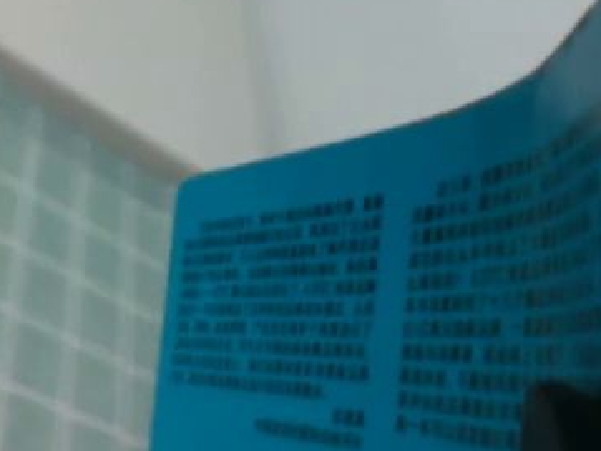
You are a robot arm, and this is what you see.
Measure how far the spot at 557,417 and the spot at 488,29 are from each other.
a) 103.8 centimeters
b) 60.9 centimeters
b

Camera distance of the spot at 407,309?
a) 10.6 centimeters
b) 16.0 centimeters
b

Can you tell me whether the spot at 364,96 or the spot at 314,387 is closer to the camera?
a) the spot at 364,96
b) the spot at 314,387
b

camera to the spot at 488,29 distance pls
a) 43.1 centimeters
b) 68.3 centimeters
b

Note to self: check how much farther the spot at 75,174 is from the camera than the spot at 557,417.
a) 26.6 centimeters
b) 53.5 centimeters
b

